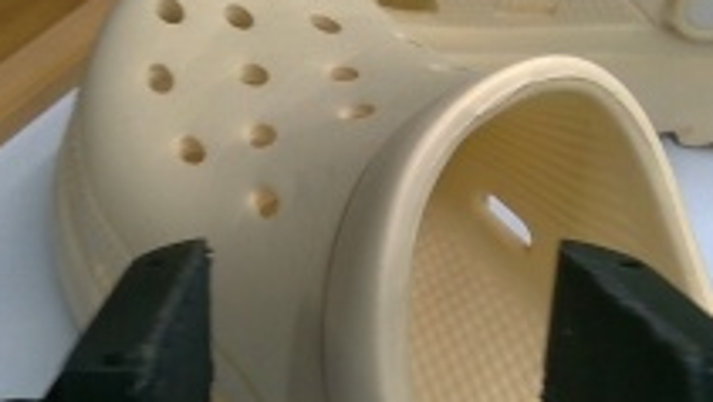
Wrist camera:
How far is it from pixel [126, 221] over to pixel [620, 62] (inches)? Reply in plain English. The straight-line distance between pixel [126, 221] and pixel [620, 62] is 6.4 inches.
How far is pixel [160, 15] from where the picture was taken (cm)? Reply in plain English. The z-distance from the camera to pixel [160, 15] is 17.9 centimetres.
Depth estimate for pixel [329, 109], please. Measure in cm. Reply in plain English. The depth of pixel [329, 109] is 15.2 centimetres.
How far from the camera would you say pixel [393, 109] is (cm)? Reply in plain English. From the lens, pixel [393, 109] is about 14.5 centimetres away.
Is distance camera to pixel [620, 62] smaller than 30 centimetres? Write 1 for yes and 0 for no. 1
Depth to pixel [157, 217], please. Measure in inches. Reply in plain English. The estimated depth of pixel [157, 217] from the camera is 5.9 inches.
